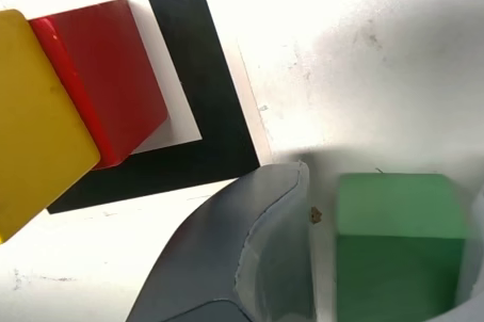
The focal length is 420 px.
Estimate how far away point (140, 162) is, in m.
0.161
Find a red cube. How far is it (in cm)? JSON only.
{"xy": [102, 77], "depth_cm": 11.4}
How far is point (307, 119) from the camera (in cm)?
14.7
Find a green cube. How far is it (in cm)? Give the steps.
Position in the image: (399, 246)
Opposite edges: (336, 249), (463, 249)
Size in the image = 463 - 336 = 127 px
Real size: about 3.5 cm
Depth = focal length * real size / size in the image = 420 * 3.5 / 127 = 11.6 cm
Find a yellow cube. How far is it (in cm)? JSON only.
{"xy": [9, 130], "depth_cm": 8.7}
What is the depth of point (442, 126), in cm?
14.4
